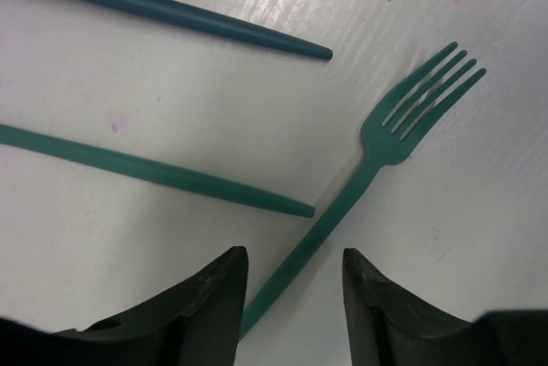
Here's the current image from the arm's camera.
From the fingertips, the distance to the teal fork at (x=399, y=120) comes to 6.7 centimetres.
